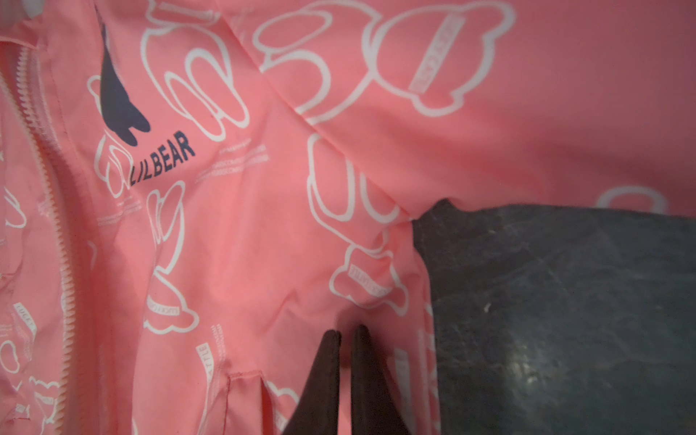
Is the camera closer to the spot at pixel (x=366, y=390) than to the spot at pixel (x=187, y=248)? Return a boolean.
true
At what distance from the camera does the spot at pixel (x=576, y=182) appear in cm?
6.7 centimeters
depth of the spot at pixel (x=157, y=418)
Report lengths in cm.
12.1 centimeters
